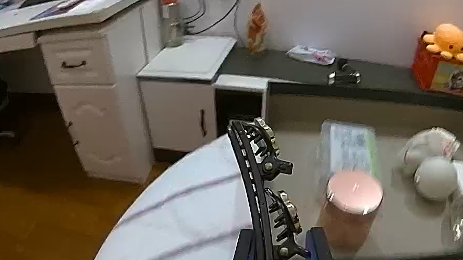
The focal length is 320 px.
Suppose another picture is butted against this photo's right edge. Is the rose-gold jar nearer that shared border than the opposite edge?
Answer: Yes
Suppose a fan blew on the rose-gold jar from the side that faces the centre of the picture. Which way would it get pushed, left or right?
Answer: Right
